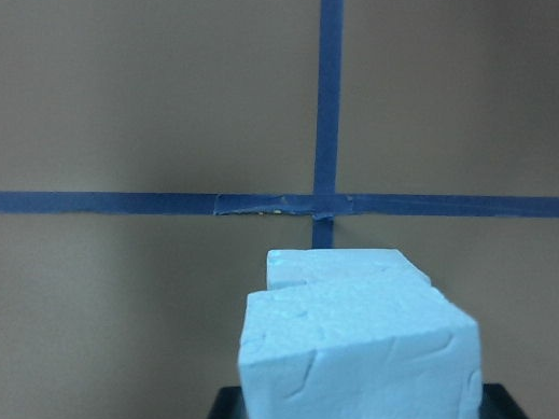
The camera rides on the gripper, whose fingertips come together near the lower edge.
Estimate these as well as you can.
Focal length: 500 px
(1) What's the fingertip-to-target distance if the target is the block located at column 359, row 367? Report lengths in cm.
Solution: 3.7
